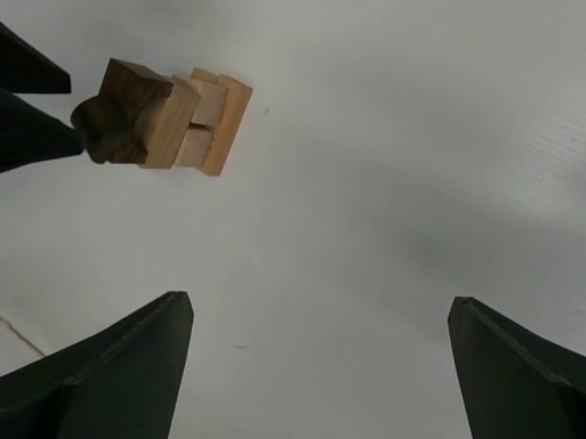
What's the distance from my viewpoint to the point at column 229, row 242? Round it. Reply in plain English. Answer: Roughly 43 cm from the viewpoint.
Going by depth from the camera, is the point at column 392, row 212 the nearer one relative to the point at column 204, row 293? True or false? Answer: true
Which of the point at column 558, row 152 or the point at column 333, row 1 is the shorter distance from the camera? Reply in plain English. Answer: The point at column 558, row 152 is in front.
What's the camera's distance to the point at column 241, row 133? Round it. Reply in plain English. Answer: 41 cm or so.
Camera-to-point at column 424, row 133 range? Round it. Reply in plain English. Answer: It's 34 cm away.
